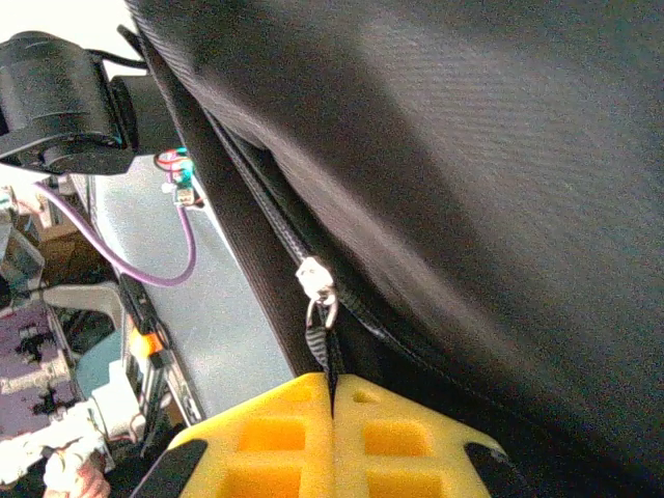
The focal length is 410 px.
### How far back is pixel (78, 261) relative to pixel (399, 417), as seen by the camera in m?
approximately 2.76 meters

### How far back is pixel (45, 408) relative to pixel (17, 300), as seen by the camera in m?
approximately 0.95 meters

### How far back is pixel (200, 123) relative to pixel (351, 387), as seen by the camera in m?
approximately 0.04 meters

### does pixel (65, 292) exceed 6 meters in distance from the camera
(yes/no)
no

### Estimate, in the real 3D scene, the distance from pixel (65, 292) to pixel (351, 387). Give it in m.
approximately 3.13 meters

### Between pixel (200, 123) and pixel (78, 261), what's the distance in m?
approximately 3.21 meters

